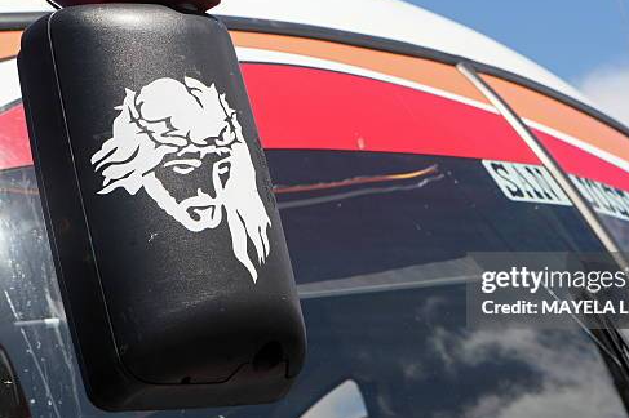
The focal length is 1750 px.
Query: Find the real distance, not the image one, between the black mirror housing located at x=158, y=209 and the white sticker graphic located at x=191, y=150.
Result: about 0.07 metres
Query: Do you know how wide the black mirror housing located at x=158, y=209 is?
Result: about 0.21 metres
Query: how long is the black mirror housing located at x=158, y=209
Result: about 0.38 metres
Query: How far away does the white sticker graphic located at x=191, y=150 sit from the point where this was shot?
Result: about 1.64 metres
